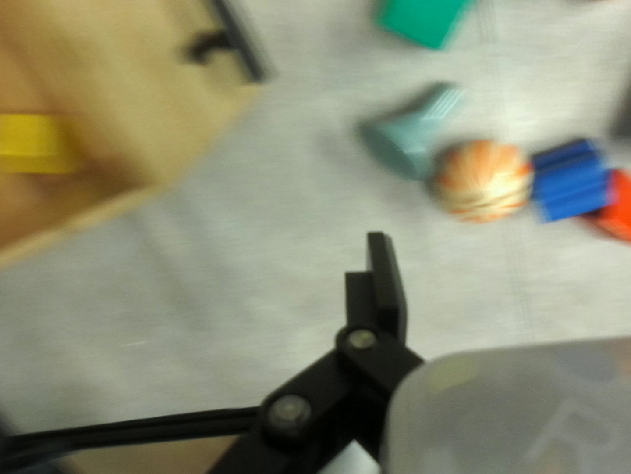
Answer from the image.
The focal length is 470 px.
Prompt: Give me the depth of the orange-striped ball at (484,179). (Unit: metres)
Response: 0.276 m

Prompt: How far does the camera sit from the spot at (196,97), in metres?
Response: 0.232 m

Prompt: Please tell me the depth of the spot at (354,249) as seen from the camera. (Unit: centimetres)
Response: 37.1 cm

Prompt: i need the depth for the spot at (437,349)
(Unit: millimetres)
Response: 415 mm

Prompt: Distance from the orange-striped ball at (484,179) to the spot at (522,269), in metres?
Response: 0.113 m

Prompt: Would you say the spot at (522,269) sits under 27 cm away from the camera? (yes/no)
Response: no

